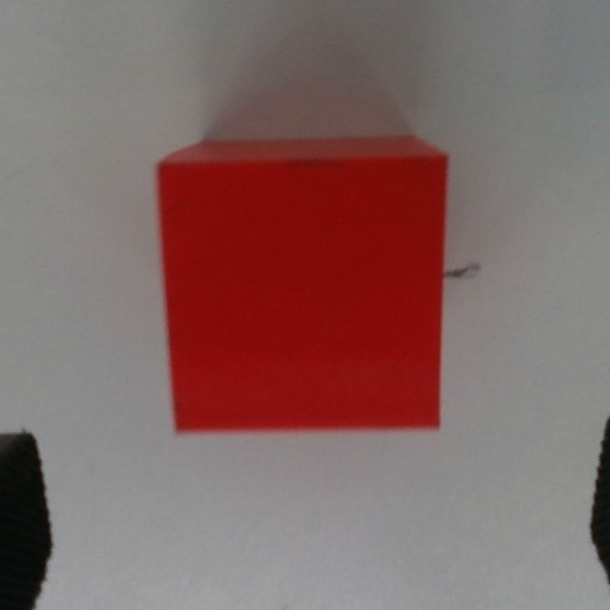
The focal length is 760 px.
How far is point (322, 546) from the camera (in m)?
0.20
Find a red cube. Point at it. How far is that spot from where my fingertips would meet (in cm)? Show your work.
Where the fingertips would meet: at (329, 515), depth ~ 11.9 cm
Red cube: at (302, 290), depth ~ 13.3 cm
Ahead = object depth - fingertip depth = 13.3 - 11.9 = 1.4 cm
Right of the fingertips ~ -0.4 cm
Down from the fingertips ~ -3.5 cm
Distance = sqrt(ahead**2 + right**2 + down**2) = sqrt(1.4**2 + (-0.4)**2 + (-3.5)**2) = 3.8 cm
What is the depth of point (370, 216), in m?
0.13
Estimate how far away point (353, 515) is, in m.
0.20
